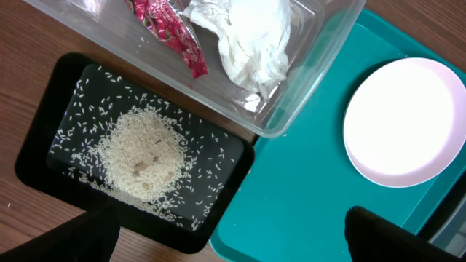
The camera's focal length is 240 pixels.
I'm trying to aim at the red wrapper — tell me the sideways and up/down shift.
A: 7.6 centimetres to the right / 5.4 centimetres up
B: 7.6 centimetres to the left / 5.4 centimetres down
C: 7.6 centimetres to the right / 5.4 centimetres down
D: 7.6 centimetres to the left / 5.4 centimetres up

D

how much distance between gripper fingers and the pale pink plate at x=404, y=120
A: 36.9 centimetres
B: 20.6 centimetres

A

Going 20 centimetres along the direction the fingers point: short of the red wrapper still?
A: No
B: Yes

B

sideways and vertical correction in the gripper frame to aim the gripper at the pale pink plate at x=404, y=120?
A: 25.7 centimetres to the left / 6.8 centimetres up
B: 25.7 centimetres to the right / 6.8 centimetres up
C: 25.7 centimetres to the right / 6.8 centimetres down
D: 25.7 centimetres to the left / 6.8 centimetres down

C

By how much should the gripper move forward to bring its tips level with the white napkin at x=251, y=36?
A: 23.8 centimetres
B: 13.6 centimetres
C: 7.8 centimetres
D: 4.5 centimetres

A

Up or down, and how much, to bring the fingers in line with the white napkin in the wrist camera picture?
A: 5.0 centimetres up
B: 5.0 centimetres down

A

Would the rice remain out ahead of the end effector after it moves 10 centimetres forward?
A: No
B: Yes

B

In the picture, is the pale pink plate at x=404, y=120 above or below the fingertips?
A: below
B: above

B

